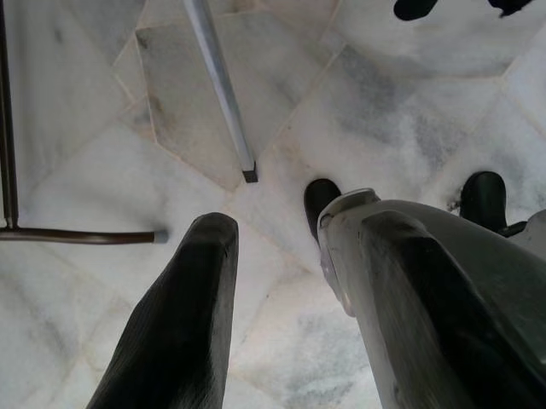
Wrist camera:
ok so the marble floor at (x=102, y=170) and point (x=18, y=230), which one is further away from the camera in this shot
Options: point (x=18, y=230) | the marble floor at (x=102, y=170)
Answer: the marble floor at (x=102, y=170)
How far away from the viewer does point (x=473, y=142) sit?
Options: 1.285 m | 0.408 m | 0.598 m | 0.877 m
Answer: 0.598 m
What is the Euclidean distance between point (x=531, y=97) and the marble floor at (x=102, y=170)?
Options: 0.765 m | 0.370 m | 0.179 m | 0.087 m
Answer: 0.765 m
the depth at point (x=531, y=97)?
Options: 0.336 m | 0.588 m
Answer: 0.588 m
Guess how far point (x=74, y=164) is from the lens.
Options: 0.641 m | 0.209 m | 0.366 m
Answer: 0.641 m
